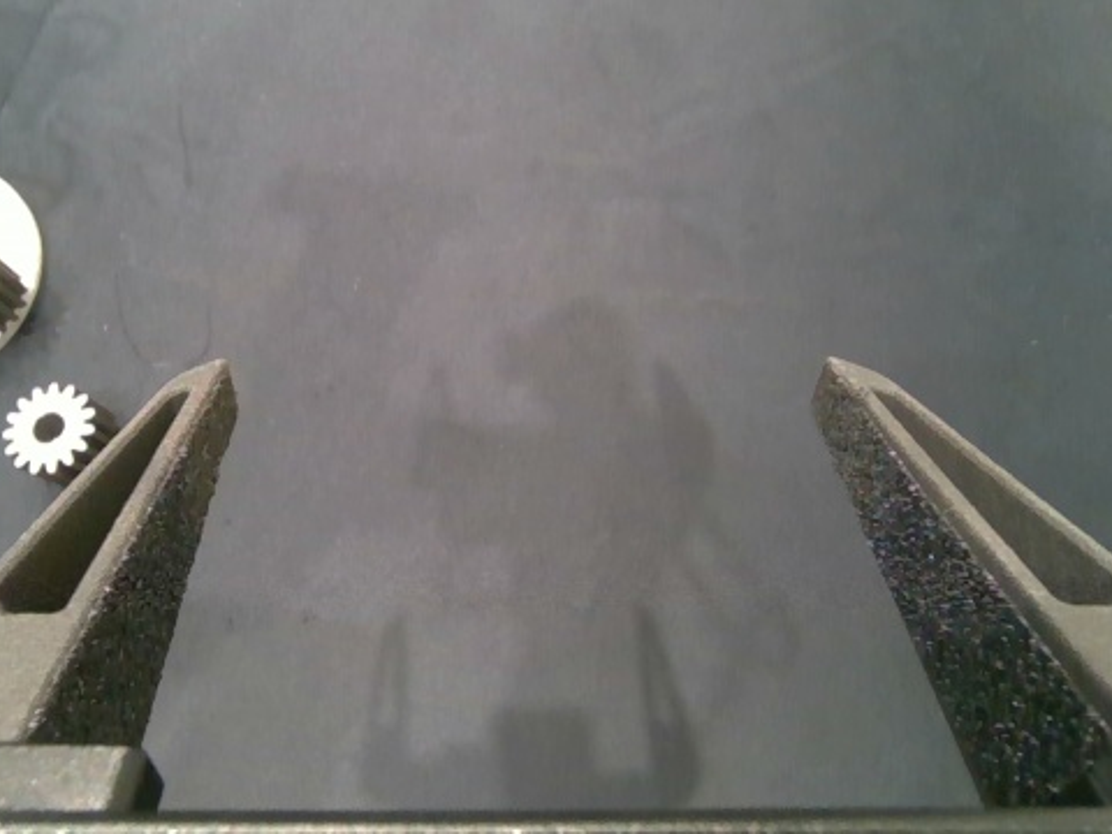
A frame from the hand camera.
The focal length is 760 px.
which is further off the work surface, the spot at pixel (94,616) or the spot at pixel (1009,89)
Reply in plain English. It's the spot at pixel (94,616).
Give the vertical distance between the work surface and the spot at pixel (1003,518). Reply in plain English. Its height is 9.2 in.
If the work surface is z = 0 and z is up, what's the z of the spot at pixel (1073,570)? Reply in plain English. It's 9.5 in up.
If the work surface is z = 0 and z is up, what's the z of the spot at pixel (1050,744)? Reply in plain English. Its height is 9.7 in.
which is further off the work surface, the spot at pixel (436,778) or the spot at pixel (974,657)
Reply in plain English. The spot at pixel (974,657) is higher.
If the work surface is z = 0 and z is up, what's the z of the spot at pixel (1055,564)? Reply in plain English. It's 9.4 in up.
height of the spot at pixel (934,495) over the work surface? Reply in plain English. It's 9.2 in up.
